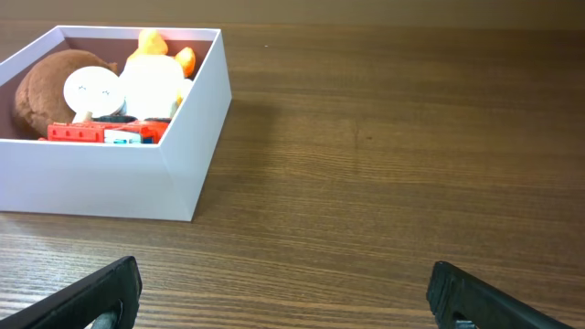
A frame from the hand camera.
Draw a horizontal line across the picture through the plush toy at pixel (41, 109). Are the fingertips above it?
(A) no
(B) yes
(A) no
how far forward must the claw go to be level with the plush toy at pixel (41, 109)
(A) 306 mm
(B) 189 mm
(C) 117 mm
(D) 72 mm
(B) 189 mm
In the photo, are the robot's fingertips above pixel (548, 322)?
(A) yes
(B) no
(A) yes
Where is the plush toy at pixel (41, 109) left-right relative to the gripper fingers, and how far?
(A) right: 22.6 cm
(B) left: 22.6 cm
(B) left: 22.6 cm
